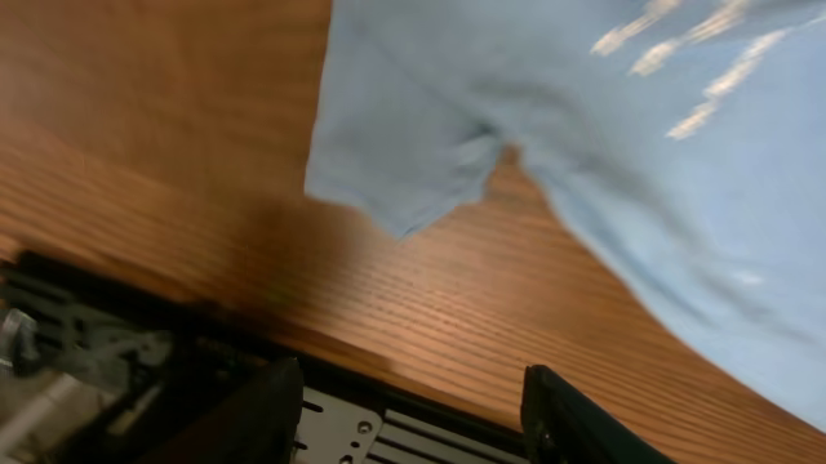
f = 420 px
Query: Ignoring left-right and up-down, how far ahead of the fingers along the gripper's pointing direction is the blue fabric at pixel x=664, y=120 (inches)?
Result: about 4.8 inches
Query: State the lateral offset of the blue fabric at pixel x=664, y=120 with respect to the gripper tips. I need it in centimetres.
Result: right 11.4 centimetres
